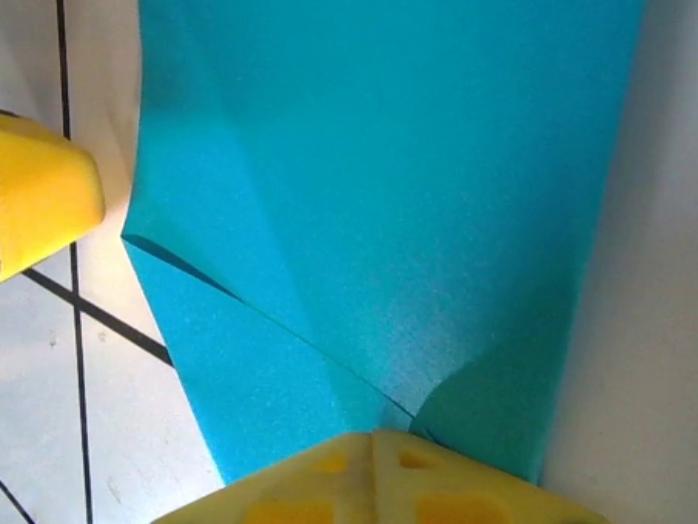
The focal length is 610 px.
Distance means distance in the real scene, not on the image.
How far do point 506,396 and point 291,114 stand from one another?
5.2cm

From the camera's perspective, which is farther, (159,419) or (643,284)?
(159,419)

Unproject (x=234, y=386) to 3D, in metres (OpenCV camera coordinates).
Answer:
(-0.022, 0.024, 0.119)

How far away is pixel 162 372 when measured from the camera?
141mm

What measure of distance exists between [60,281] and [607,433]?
150 mm

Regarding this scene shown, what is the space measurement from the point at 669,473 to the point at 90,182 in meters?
0.114

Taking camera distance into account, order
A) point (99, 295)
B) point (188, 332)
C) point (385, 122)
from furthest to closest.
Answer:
1. point (99, 295)
2. point (188, 332)
3. point (385, 122)

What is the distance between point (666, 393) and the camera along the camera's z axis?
0.066 m

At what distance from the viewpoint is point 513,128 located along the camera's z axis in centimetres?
6.9

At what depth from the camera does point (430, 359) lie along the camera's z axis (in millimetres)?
84

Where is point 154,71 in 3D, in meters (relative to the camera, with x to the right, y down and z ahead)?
(-0.038, -0.037, 0.119)

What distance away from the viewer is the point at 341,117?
3.41 inches

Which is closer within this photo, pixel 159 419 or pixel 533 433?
pixel 533 433

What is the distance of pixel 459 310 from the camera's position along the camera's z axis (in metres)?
0.080

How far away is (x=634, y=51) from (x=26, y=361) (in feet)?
0.661

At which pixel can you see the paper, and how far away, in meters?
(390, 96), 0.080 meters

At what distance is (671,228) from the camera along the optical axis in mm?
62

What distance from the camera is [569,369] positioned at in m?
0.073
